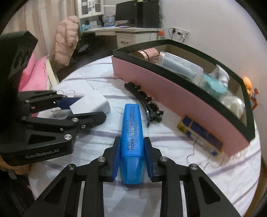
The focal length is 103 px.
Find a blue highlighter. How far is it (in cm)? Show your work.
Pixel: (132, 142)
Endpoints: (120, 144), (143, 144)
Span in pixels = 143 - 120 = 23 px
Physical span: about 2.5 cm
Depth = focal length * physical span / span in pixels = 103 * 2.5 / 23 = 11.2 cm
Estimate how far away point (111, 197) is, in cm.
8.2
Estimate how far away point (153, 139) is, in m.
0.126
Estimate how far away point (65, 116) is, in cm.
14.5
